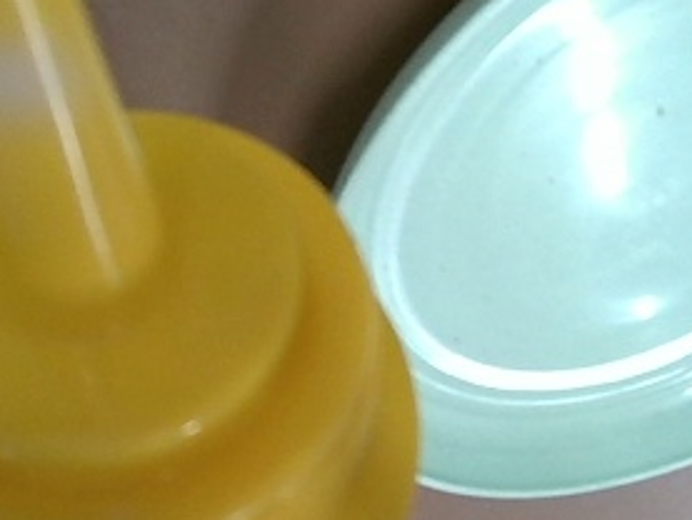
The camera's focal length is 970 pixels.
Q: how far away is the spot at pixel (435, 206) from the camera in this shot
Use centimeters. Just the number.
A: 23.1
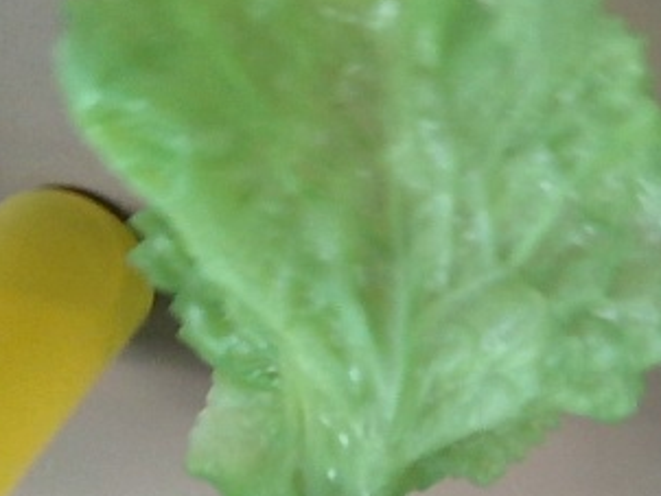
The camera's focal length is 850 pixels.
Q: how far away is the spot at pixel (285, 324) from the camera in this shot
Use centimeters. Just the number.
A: 13.1
